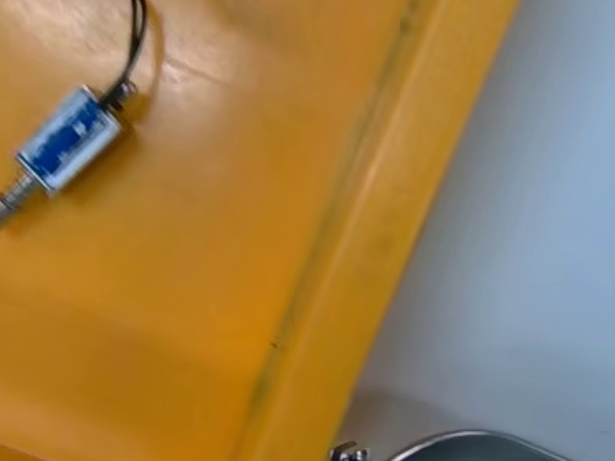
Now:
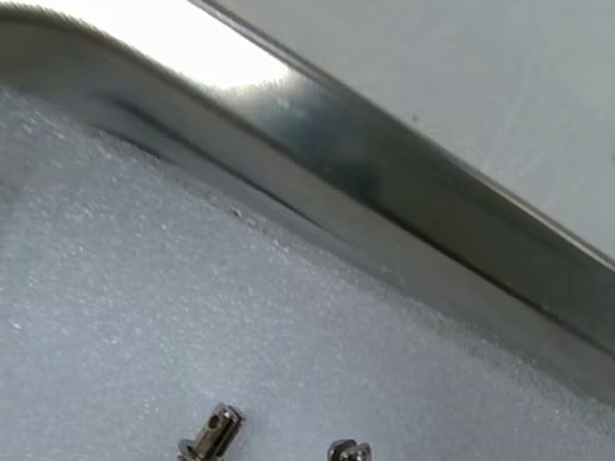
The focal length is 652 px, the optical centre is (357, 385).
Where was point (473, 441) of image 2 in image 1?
out of view
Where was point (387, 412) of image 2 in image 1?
out of view
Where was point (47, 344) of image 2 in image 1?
out of view
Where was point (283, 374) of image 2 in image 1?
out of view
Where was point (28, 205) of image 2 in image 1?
out of view
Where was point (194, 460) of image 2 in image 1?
out of view
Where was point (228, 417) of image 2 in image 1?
out of view
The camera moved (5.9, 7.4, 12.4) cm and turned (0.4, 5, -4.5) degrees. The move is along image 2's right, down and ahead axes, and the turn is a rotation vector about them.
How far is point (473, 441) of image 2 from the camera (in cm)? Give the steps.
Match in image 1: out of view, so can't triangulate
Depth by eye ≈ 12.8 cm
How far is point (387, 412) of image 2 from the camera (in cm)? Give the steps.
Match in image 1: out of view, so can't triangulate
Depth by eye ≈ 12.4 cm
